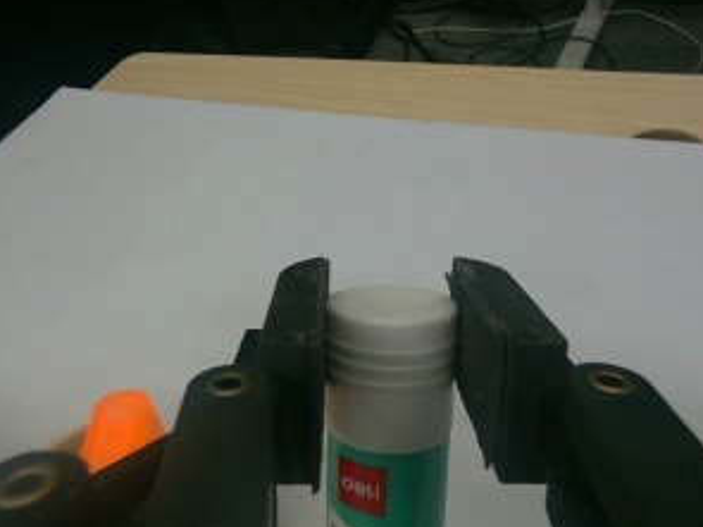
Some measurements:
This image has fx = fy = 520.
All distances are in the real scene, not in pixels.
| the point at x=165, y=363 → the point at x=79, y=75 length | 121.3 centimeters |
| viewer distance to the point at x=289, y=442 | 7.1 centimeters |
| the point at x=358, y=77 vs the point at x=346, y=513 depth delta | 35.2 centimeters |
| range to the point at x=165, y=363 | 28.0 centimeters |
